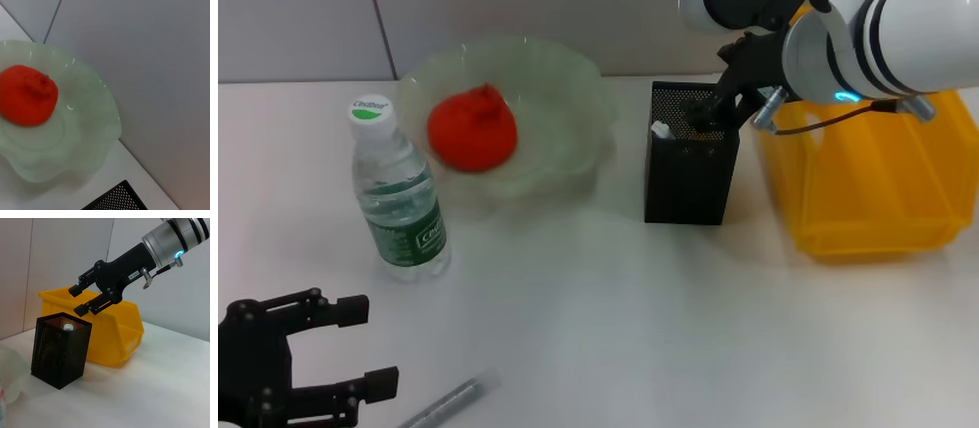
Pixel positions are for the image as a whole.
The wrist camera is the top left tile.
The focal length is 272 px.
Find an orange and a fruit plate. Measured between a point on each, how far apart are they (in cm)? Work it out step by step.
Orange: at (25, 100), depth ≈ 34.3 cm
Fruit plate: at (85, 128), depth ≈ 39.8 cm
Offset in the image plane ≈ 8.6 cm
Depth offset = 39.8 - 34.3 = 5.5 cm
Distance = √(offset in the image plane² + depth offset²) = √(8.6² + 5.5²) = 10.2 cm
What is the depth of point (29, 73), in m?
0.344
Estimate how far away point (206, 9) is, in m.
0.292
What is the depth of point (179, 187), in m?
0.390
